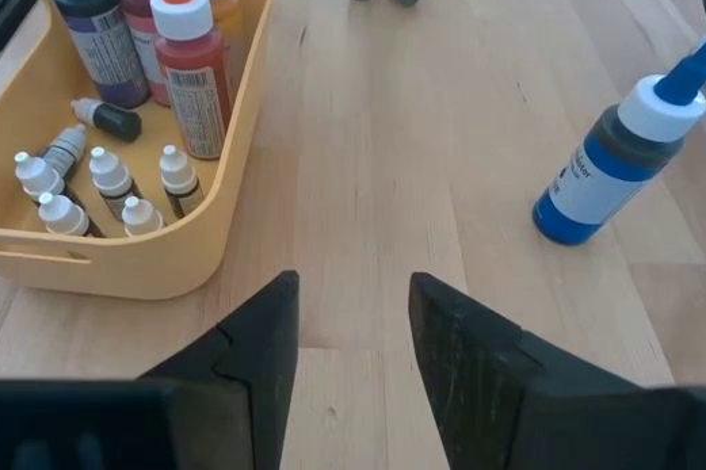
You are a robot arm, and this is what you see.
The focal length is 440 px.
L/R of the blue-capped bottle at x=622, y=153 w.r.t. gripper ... right
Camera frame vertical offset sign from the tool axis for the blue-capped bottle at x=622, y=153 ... up
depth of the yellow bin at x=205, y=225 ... 0.17 m
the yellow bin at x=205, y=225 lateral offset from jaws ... 0.05 m left
